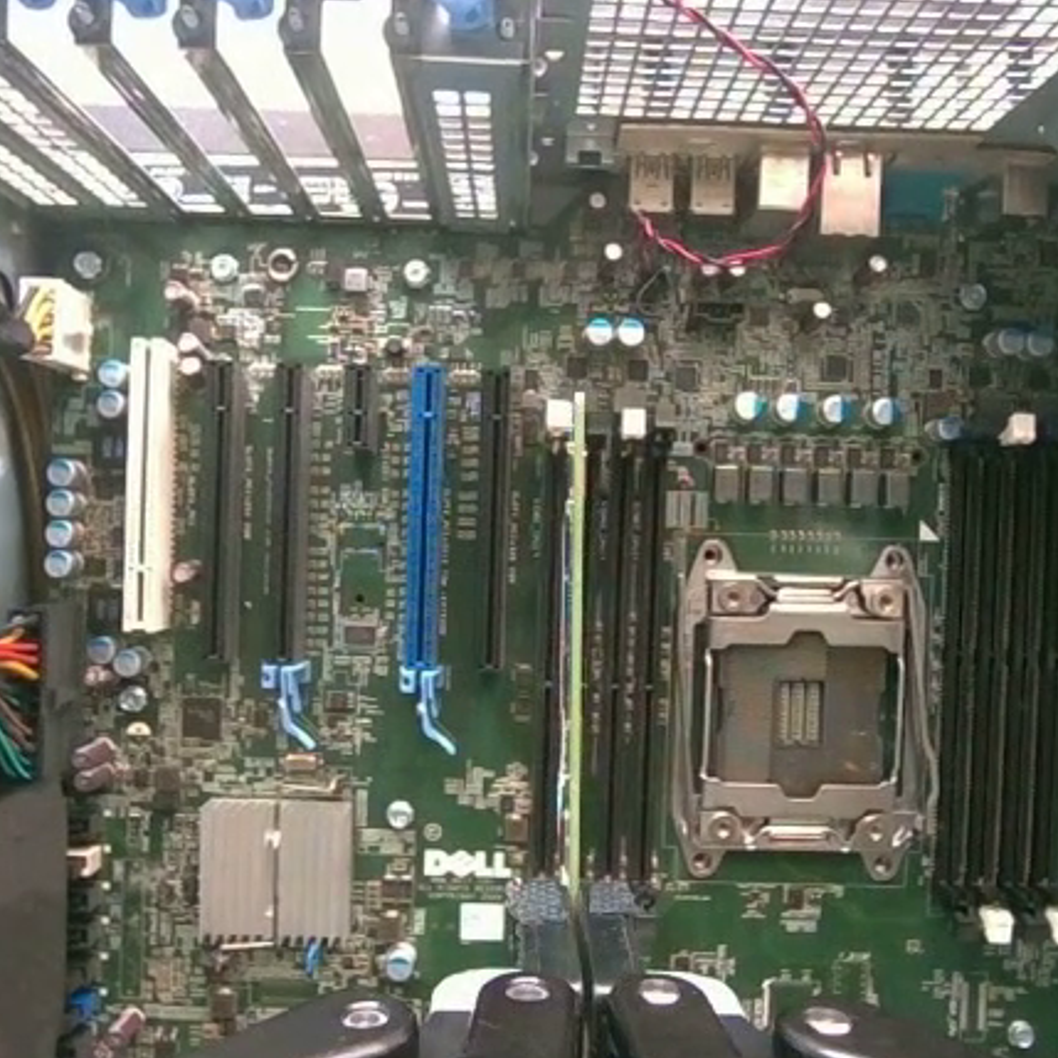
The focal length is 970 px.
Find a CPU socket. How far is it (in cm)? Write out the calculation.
Location: (802, 743)
Endpoints: (800, 852), (807, 576)
Size in the image = √((807 - 800)² + (852 - 576)²) = 276 px
Actual size ≈ 8.4 cm
Distance from the camera = focal length × actual size / size in the image = 970 × 8.4 / 276 = 29.5 cm
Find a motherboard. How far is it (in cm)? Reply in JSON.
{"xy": [462, 538], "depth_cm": 29.5}
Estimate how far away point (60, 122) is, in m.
0.225
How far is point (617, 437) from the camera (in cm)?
28.9
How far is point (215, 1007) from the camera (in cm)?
29.6
